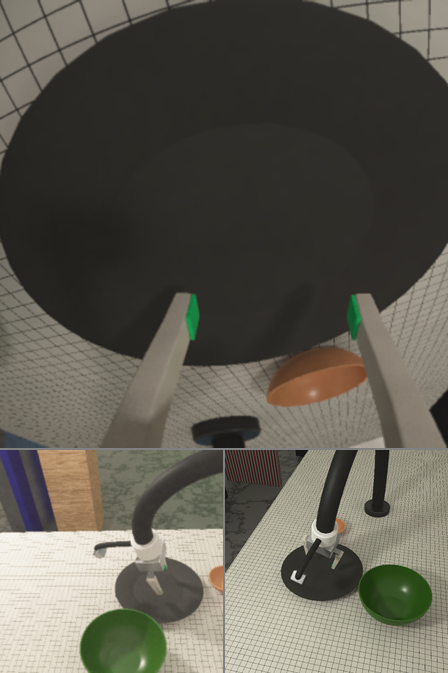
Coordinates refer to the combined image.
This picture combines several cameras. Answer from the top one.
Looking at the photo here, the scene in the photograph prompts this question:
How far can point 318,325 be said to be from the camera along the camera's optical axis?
8.95 inches

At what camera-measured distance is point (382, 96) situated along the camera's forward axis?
0.376 ft

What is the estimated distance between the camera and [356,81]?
0.362ft

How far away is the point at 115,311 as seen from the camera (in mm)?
192

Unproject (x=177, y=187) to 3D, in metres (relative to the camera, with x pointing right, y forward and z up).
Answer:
(-0.019, 0.146, 0.015)

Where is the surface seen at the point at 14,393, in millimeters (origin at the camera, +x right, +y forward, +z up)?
(-219, 300, -168)

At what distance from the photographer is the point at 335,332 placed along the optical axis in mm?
232

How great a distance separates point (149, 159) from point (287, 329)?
5.84 inches

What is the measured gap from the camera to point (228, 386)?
0.319 m

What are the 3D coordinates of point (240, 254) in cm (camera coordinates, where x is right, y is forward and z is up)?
(0.8, 17.9, -1.5)

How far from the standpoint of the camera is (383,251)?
18.6 cm

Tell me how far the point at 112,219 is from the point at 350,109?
0.351 feet

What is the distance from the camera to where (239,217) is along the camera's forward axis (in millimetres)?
161

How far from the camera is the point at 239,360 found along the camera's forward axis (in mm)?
241
